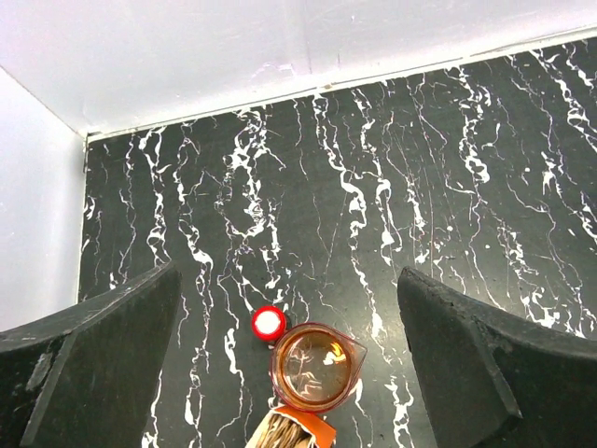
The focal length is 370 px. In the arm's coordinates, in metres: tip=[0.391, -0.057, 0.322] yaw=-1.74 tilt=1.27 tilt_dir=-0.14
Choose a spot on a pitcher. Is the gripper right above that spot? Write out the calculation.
Pitcher: at (316, 367)
Spot straight below the gripper: (312, 332)
Error right in the picture ≈ -0.001 m
Error up in the picture ≈ -0.026 m
Picture right, in the arm's axes = (cos(yaw), sin(yaw)) = (cos(-1.74), sin(-1.74)) = (-0.168, -0.986)
Picture up, in the arm's axes = (-sin(yaw), cos(yaw)) = (0.986, -0.168)
Move = error right × picture right + error up × picture up = -0.001 × (-0.168, -0.986) + (-0.026) × (0.986, -0.168) = (-0.025, 0.005) m
Goal = tip + move = (0.391, -0.057) + (-0.025, 0.005) = (0.366, -0.052) m
Length of the move = √((-0.025)² + 0.005²) = 0.025 m
Lined up (within 0.02 m)? 0.025 ≥ 0.02, so no
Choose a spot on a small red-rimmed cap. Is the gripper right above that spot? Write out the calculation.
Small red-rimmed cap: at (269, 322)
Spot straight below the gripper: (312, 332)
Error right in the picture ≈ -0.046 m
Error up in the picture ≈ 0.014 m
Picture right, in the arm's axes = (cos(yaw), sin(yaw)) = (cos(-1.74), sin(-1.74)) = (-0.168, -0.986)
Picture up, in the arm's axes = (-sin(yaw), cos(yaw)) = (0.986, -0.168)
Move = error right × picture right + error up × picture up = -0.046 × (-0.168, -0.986) + 0.014 × (0.986, -0.168) = (0.022, 0.043) m
Goal = tip + move = (0.391, -0.057) + (0.022, 0.043) = (0.413, -0.014) m
Length of the move = √(0.022² + 0.043²) = 0.048 m
Lined up (within 0.02 m)? 0.048 ≥ 0.02, so no
